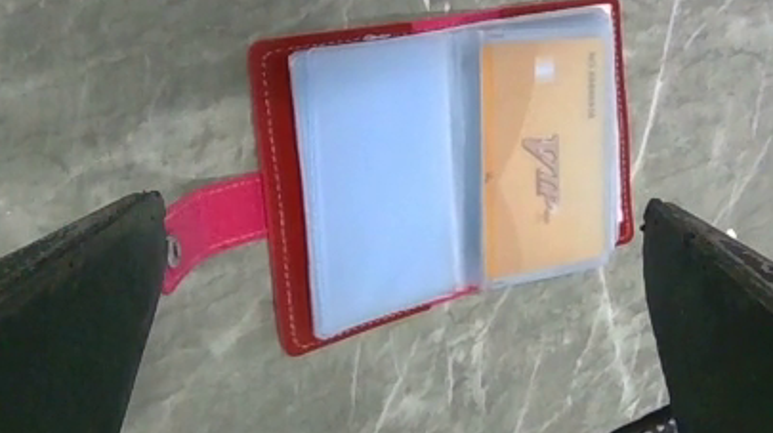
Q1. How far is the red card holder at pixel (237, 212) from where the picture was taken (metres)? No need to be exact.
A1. 0.26

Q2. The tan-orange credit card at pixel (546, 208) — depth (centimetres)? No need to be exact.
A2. 31

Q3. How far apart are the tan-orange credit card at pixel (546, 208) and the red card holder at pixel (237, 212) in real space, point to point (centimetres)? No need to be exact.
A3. 12

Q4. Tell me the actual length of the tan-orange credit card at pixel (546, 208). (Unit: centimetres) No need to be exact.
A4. 9

